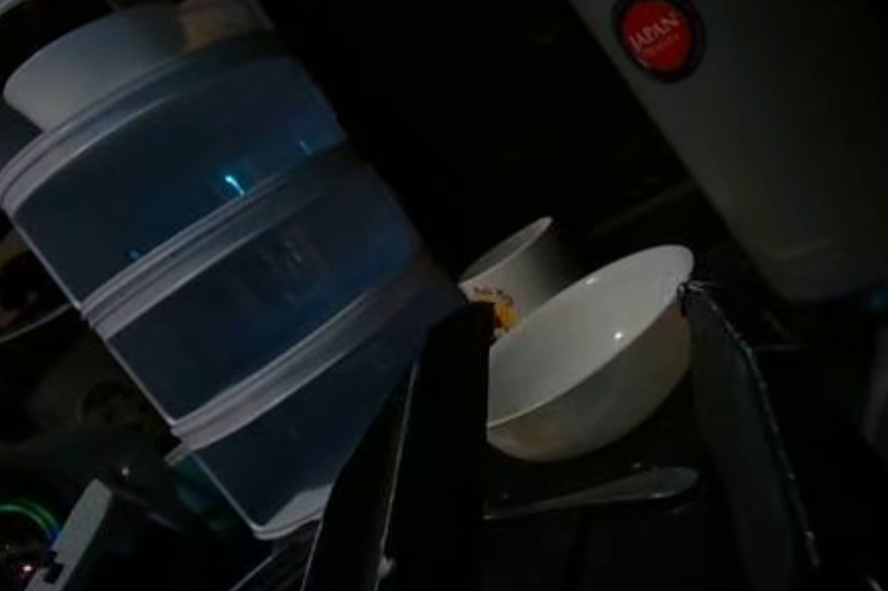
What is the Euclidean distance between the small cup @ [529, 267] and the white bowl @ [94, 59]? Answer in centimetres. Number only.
33.0
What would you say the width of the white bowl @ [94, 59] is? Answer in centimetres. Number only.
4.6
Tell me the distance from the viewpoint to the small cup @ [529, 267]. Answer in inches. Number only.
23.0
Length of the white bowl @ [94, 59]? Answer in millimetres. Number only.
133
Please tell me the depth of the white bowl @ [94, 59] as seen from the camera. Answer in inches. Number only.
21.7
